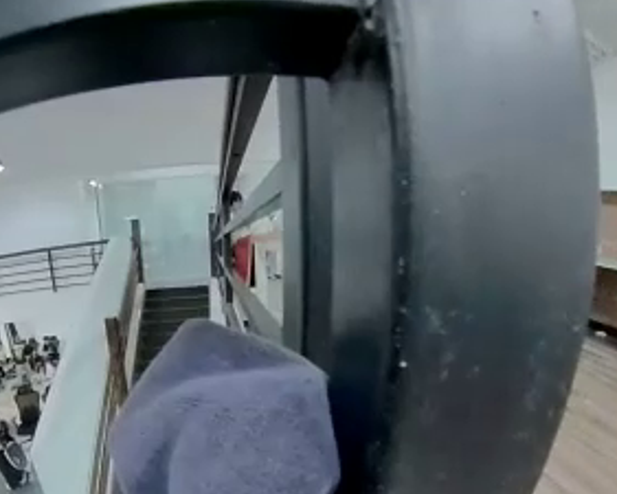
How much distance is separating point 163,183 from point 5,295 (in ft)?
13.592

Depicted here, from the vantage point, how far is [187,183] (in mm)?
7369

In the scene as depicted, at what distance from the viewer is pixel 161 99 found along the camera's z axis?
217.86 inches

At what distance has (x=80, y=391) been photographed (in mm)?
2478

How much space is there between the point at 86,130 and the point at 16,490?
246.25 inches

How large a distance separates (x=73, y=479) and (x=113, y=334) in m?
2.010

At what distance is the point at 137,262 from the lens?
5460mm

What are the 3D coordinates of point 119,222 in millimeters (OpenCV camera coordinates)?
(-4087, -751, 6828)

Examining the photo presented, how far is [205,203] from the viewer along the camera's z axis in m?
7.427

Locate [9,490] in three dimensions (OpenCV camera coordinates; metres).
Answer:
(-4.472, 3.424, 2.747)

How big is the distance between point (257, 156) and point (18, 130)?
428.3 cm

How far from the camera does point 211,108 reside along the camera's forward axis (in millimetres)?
5783

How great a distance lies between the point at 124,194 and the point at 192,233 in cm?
179.7

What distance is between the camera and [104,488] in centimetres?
236.7

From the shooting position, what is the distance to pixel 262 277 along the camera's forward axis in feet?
5.690

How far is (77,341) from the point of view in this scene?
8.786 ft

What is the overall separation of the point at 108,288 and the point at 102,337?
2.501 feet

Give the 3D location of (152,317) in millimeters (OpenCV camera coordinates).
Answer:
(-2523, 1051, 4966)
